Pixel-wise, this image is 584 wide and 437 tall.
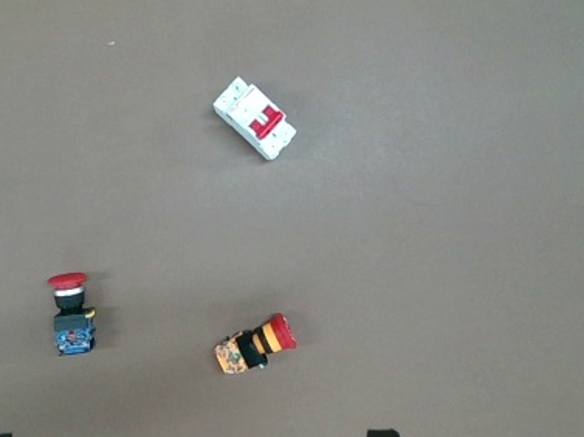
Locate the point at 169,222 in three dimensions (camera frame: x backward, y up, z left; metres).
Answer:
(-0.605, -0.004, 0.126)

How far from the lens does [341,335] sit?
2.050ft

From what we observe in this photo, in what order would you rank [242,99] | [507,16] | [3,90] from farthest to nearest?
[507,16]
[3,90]
[242,99]

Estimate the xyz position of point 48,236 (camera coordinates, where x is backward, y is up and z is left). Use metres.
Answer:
(-0.592, -0.018, 0.249)

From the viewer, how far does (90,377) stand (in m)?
0.60

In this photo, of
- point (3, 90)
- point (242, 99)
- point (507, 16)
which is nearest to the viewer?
point (242, 99)

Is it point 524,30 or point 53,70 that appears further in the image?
point 524,30

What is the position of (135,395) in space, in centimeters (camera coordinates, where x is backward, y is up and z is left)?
(-60.4, -18.4, 16.2)

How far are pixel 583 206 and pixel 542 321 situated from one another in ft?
0.41

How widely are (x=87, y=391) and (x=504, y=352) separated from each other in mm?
433

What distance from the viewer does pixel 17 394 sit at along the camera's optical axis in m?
0.59

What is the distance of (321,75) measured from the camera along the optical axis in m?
0.62

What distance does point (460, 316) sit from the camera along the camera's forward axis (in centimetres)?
63.7

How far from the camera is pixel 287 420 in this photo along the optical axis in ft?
2.04

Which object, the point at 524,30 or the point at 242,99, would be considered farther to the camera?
the point at 524,30

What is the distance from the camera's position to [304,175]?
618mm

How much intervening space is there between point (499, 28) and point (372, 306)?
12.27 inches

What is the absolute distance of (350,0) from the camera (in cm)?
62.0

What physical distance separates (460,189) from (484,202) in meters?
0.03

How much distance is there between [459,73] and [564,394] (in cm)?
35.0

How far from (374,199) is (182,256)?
20.5 centimetres

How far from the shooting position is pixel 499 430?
643mm
